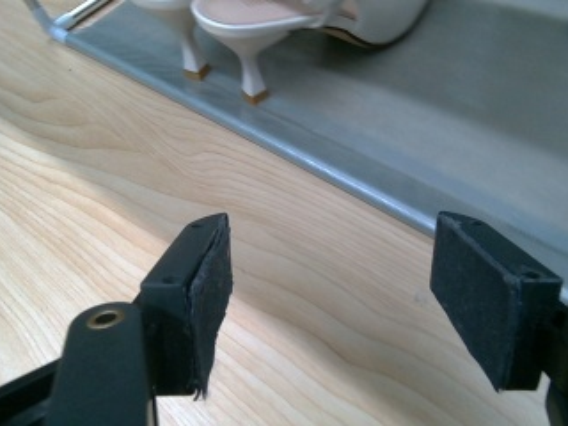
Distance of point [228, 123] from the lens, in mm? 267 mm
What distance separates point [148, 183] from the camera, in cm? 25.5 cm
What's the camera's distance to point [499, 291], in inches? 2.8 in
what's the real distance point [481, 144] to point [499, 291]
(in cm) 18.5 cm
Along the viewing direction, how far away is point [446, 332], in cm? 17.8 cm
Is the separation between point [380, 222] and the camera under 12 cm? no
